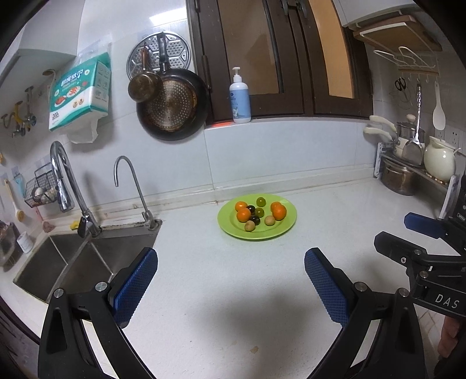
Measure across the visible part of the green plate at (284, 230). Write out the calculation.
Actual span ≈ 21.5 cm
Edge pixels: (217, 219), (296, 215)
Span in the image = √((296 − 217)² + (219 − 215)²) = 79 px
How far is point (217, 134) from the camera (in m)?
0.52
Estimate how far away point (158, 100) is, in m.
0.42
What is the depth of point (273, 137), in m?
0.54
